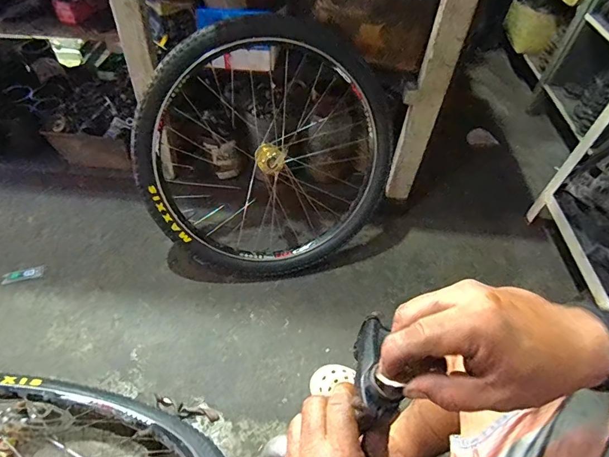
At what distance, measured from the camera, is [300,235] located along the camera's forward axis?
4.033 ft

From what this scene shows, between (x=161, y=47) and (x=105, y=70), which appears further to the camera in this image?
(x=105, y=70)

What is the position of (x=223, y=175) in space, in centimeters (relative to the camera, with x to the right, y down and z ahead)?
(-25.6, -16.7, 123.2)

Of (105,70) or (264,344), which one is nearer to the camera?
(264,344)

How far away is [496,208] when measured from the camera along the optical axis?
1.379 meters

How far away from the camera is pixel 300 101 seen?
41.78 inches

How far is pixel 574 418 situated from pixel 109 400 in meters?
0.818

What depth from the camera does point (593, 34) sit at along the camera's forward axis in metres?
1.419

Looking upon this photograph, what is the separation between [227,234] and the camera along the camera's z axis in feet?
4.045

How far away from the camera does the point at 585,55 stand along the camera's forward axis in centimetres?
148.1

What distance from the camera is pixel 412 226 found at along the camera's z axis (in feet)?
4.196

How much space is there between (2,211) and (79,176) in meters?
0.245

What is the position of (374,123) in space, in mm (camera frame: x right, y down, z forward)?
(179, -269, 1011)

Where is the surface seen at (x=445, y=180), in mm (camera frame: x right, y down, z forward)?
(475, -164, 1352)

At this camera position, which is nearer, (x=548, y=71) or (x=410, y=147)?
(x=410, y=147)

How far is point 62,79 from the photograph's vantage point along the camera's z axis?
1324 millimetres

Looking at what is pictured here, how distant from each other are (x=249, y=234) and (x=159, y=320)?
339 mm

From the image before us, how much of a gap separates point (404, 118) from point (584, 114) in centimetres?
86.1

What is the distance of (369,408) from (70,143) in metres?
1.178

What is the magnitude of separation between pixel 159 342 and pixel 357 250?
59.0cm

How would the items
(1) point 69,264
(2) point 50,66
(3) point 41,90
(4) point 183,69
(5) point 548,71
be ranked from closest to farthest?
(4) point 183,69, (1) point 69,264, (3) point 41,90, (2) point 50,66, (5) point 548,71

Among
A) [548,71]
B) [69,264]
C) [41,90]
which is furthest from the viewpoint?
[548,71]

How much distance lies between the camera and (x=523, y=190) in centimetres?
146.2
